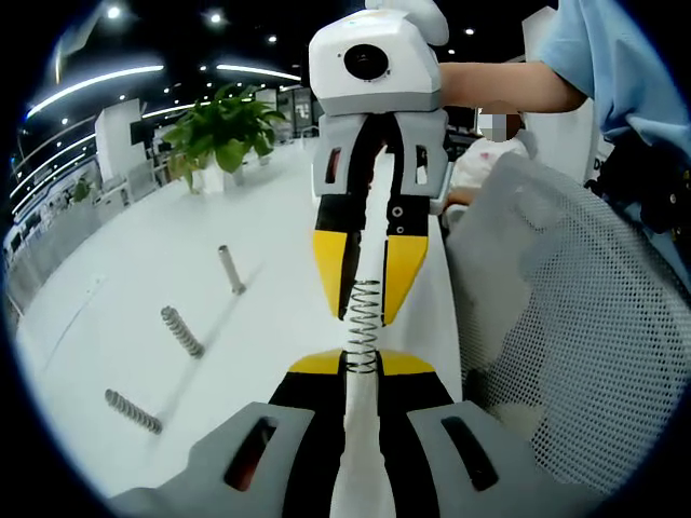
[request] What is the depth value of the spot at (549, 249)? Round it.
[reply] roughly 15cm
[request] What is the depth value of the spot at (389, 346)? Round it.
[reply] roughly 18cm
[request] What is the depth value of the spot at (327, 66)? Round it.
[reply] roughly 9cm
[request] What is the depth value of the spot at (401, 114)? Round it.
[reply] roughly 12cm
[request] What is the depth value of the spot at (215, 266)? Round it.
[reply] roughly 28cm
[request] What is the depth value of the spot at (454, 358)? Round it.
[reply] roughly 16cm
